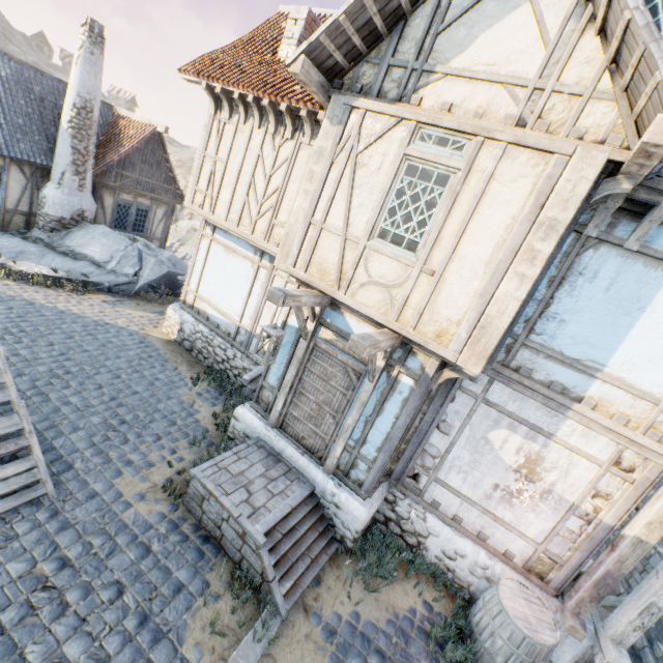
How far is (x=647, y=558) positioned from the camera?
1012 centimetres

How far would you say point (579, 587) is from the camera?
5.32 metres

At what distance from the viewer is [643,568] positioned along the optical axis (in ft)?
33.6

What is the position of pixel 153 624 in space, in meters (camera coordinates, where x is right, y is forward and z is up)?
(-2.17, 4.04, -3.57)

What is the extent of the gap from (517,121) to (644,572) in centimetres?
1367

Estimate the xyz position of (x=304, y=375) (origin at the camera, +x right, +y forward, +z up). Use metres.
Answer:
(-0.52, 6.33, -0.84)

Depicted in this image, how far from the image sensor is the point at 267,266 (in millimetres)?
8602

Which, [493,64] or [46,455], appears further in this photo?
[46,455]

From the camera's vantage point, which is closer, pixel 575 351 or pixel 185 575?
pixel 185 575

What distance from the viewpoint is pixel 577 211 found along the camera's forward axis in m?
4.17

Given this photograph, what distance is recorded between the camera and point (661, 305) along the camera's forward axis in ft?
15.1

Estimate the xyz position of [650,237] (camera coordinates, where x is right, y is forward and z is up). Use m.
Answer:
(4.40, 4.58, 1.30)

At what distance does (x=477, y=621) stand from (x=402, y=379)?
388 cm

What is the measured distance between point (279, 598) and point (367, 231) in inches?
217

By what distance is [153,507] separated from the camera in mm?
5359

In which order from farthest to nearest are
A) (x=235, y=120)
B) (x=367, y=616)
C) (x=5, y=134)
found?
1. (x=5, y=134)
2. (x=235, y=120)
3. (x=367, y=616)

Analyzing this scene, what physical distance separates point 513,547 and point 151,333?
34.7ft

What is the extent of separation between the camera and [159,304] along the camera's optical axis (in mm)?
12430

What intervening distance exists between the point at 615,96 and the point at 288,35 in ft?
23.9

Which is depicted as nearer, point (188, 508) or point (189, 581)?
point (189, 581)

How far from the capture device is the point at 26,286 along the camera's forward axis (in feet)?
32.8

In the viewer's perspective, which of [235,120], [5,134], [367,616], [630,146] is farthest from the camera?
[5,134]

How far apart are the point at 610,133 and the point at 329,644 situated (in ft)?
24.5
